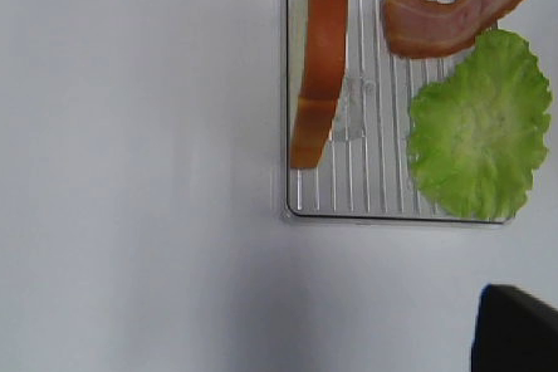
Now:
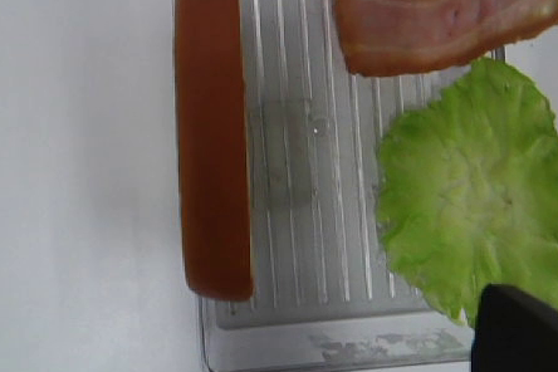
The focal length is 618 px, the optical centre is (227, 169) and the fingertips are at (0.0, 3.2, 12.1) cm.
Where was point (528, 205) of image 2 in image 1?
[514, 113]
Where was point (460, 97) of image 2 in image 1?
[468, 67]
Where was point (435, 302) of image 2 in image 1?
[449, 209]
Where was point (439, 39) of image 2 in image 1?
[454, 34]
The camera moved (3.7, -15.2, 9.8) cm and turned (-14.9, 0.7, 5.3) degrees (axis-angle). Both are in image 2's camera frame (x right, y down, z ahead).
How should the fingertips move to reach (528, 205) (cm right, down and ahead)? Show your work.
Same point in image 1: (514, 113)
Lens distortion: small
Without the rotation = (514, 113) rotated by (14.9, -0.7, -5.3) degrees = (509, -84)
Disparity in y = -84 - 205 = -289 px
Pixels from centre = -84 - 169 = -253 px
Depth = (focal length * move down - pixels from centre * move ahead) / disparity = (618 * (-15.2) - (-253) * 9.8) / (-289) = (-9393.6 - (-2479.4)) / (-289) = -6914.2 / (-289) = 23.9 cm
Right of the camera = (x - centre x) * depth / focal length = (528 - 227) * 23.9 / 618 = 11.6 cm
Down from the camera = (y - centre y) * depth / focal length = (205 - 169) * 23.9 / 618 = 1.4 cm
Offset = (right, down, depth) - fingertips = (11.6, 1.4, 23.9) - (0.0, 3.2, 12.1) = (11.6, -1.8, 11.8) cm
Would closing now pinch that exact spot? no
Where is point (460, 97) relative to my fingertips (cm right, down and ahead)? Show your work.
Same point in image 1: (468, 67)
Lens distortion: small
Without the rotation = (468, 67) rotated by (14.9, -0.7, -5.3) degrees = (461, -133)
Disparity in y = -133 - 97 = -230 px
Pixels from centre = -133 - 169 = -302 px
Depth = (focal length * move down - pixels from centre * move ahead) / disparity = (618 * (-15.2) - (-302) * 9.8) / (-230) = (-9393.6 - (-2959.6)) / (-230) = -6434 / (-230) = 28.0 cm
Right of the camera = (x - centre x) * depth / focal length = (460 - 227) * 28.0 / 618 = 10.6 cm
Down from the camera = (y - centre y) * depth / focal length = (97 - 169) * 28.0 / 618 = -3.3 cm
Offset = (right, down, depth) - fingertips = (10.6, -3.3, 28.0) - (0.0, 3.2, 12.1) = (10.6, -6.5, 15.9) cm
Would closing now pinch that exact spot? no
